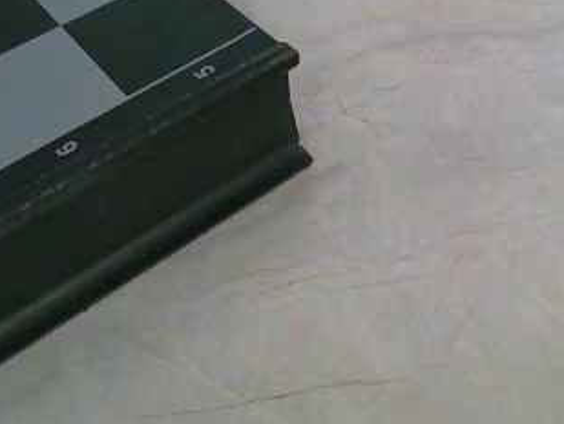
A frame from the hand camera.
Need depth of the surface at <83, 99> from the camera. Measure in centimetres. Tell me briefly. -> The range from the camera to the surface at <83, 99> is 18.5 centimetres.
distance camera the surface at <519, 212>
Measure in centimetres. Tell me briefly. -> Seen from the camera, the surface at <519, 212> lies at a depth of 19.7 centimetres.
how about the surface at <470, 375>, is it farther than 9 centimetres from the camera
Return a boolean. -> True
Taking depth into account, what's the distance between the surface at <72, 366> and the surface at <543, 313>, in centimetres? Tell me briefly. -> From the surface at <72, 366> to the surface at <543, 313> it is 11.9 centimetres.
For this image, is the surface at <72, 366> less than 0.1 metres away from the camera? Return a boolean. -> False
